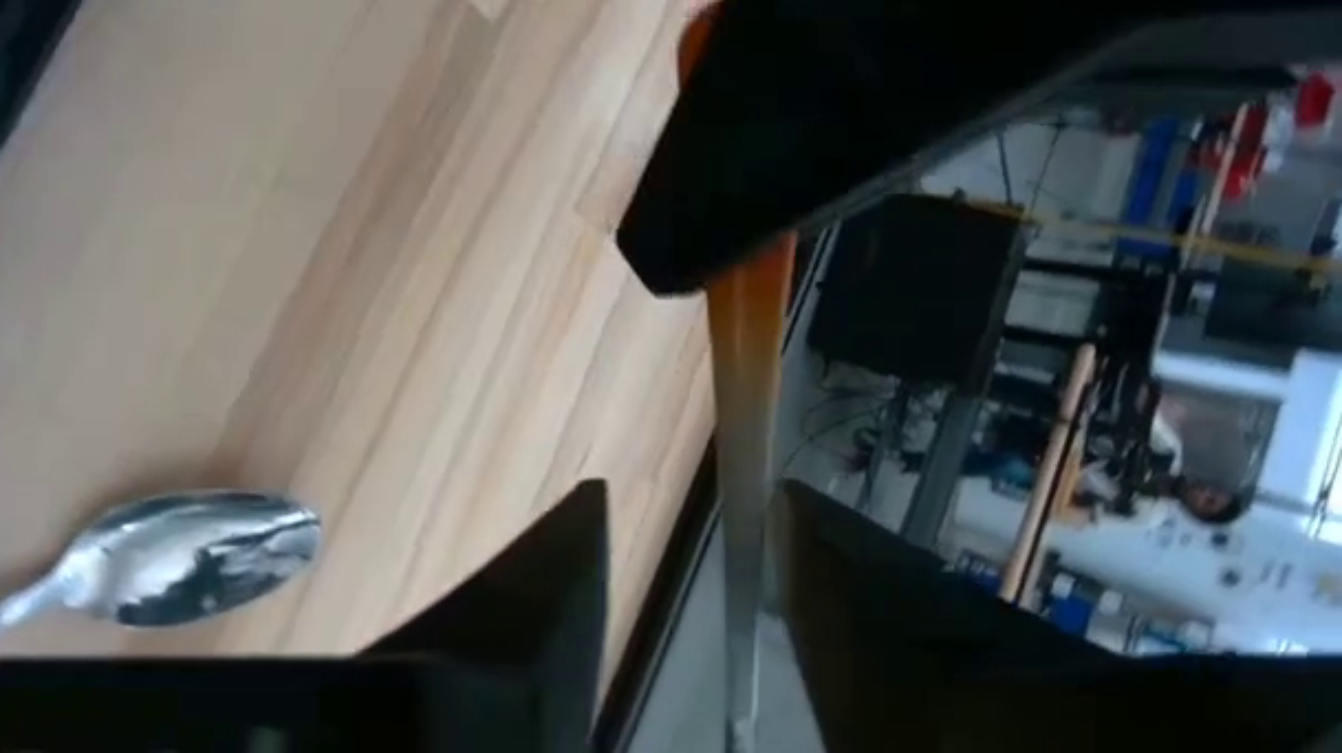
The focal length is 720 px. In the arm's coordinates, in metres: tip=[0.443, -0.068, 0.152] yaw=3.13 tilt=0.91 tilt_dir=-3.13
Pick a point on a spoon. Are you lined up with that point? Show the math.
Spoon: pixel (188, 553)
Going straight down, the gripper lands at: (226, 331)
Offset right in the image: about -0.026 m
Offset up in the image: about -0.054 m
Image right, in the arm's axes = (cos(yaw), sin(yaw)) = (cos(3.13), sin(3.13)) = (-1.000, 0.012)
Image up, in the arm's axes = (-sin(yaw), cos(yaw)) = (-0.012, -1.000)
Move = offset right * image right + offset up * image up = -0.026 * (-1.000, 0.012) + (-0.054) * (-0.012, -1.000) = (0.027, 0.054) m
Target = tip + move = (0.443, -0.068) + (0.027, 0.054) = (0.470, -0.014) m
Distance to move = sqrt(0.027^2 + 0.054^2) = 0.060 m
Lined up (within 0.02 m)? 0.060 >= 0.02, so no
